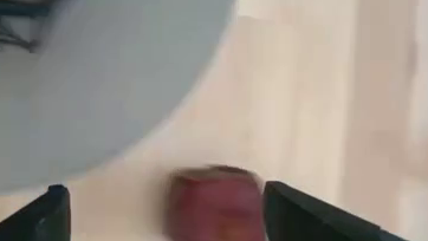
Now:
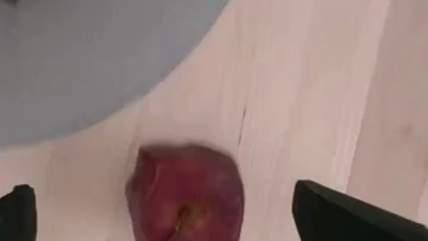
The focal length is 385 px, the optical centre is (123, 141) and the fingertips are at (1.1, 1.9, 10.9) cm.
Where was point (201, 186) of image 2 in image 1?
[234, 203]
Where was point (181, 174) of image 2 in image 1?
[217, 194]
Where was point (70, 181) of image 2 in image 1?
[102, 208]
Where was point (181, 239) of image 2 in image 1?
out of view
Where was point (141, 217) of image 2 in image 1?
[185, 235]
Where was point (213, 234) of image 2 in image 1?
out of view
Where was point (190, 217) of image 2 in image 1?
[227, 231]
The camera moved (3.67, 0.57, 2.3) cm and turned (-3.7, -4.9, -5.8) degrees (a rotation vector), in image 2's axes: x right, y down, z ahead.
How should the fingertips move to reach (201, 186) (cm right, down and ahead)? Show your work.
In image 1: (234, 203)
Lens distortion: small
Corrected for the turn = (234, 203) rotated by (3.7, 4.9, 5.8) degrees = (264, 192)
Disparity in x = 264 - 201 = 63 px
Pixels from centre = 264 - 123 = 141 px
Depth = (focal length × move right - pixels from centre × move ahead) / disparity = (385 × 3.67 - 141 × 2.3) / 63 = (1412.95 - 324.3) / 63 = 1088.65 / 63 = 17.3 cm
Right of the camera = (x - centre x) × depth / focal length = (201 - 123) × 17.3 / 385 = 3.5 cm
Down from the camera = (y - centre y) × depth / focal length = (186 - 141) × 17.3 / 385 = 2.0 cm
From the fingertips = (right, down, depth) - fingertips = (3.5, 2.0, 17.3) - (1.1, 1.9, 10.9) = (2.4, 0.1, 6.4) cm
If I closed now, would that point be between the fingertips? no
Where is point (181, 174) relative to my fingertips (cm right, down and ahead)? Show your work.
In image 1: (217, 194)
Lens distortion: small
Corrected for the turn = (217, 194) rotated by (3.7, 4.9, 5.8) degrees = (247, 181)
Disparity in x = 247 - 181 = 66 px
Pixels from centre = 247 - 123 = 124 px
Depth = (focal length × move right - pixels from centre × move ahead) / disparity = (385 × 3.67 - 124 × 2.3) / 66 = (1412.95 - 285.2) / 66 = 1127.75 / 66 = 17.1 cm
Right of the camera = (x - centre x) × depth / focal length = (181 - 123) × 17.1 / 385 = 2.6 cm
Down from the camera = (y - centre y) × depth / focal length = (174 - 141) × 17.1 / 385 = 1.5 cm
From the fingertips = (right, down, depth) - fingertips = (2.6, 1.5, 17.1) - (1.1, 1.9, 10.9) = (1.5, -0.4, 6.2) cm
If I closed now, would that point be between the fingertips? no
